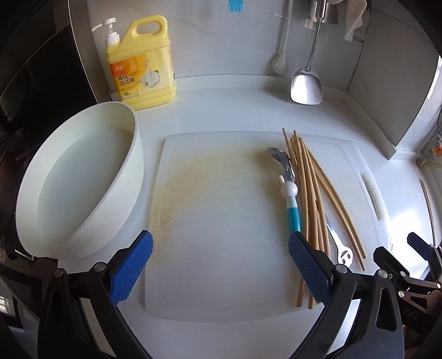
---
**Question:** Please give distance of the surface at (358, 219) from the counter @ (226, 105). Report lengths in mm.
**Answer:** ~335 mm

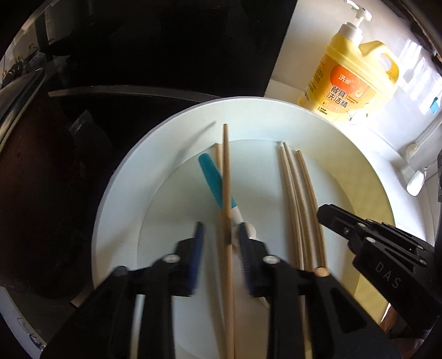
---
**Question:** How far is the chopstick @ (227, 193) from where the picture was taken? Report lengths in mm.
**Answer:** ~133 mm

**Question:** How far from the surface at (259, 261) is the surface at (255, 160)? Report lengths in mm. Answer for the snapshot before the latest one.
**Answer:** ~142 mm

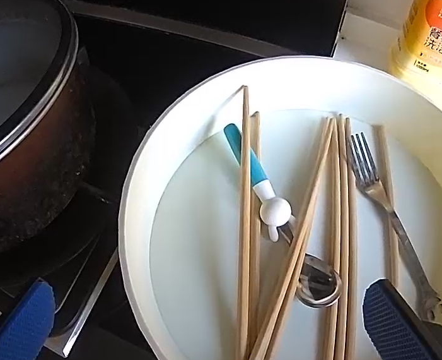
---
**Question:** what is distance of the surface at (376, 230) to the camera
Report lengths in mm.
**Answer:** ~289 mm

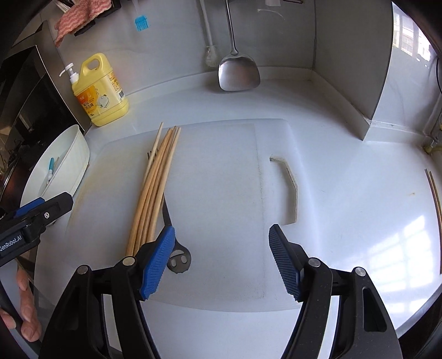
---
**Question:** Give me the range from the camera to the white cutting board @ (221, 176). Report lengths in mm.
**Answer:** ~211 mm

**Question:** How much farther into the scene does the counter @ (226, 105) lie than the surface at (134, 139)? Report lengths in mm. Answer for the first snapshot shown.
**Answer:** ~168 mm

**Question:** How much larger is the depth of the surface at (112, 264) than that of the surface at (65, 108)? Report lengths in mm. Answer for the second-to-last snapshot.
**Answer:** ~71 mm

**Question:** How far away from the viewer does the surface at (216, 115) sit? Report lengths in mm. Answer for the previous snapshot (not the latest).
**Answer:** ~315 mm

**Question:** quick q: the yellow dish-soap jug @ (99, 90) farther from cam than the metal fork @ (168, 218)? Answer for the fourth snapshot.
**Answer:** Yes

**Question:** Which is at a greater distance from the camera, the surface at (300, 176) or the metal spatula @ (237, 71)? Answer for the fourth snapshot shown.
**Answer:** The metal spatula @ (237, 71)

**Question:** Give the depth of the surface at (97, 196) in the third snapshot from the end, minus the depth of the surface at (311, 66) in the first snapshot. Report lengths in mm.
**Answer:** -219 mm

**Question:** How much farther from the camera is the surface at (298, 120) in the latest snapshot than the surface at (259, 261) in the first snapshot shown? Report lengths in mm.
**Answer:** 98 mm

